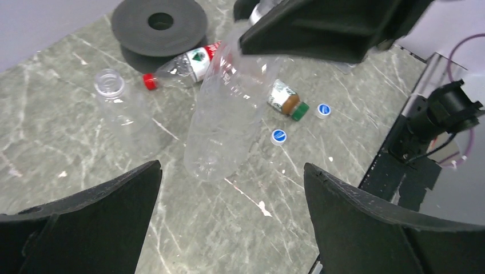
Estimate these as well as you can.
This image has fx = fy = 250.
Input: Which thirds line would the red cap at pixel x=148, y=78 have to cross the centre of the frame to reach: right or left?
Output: right
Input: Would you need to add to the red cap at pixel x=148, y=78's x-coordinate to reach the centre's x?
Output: yes
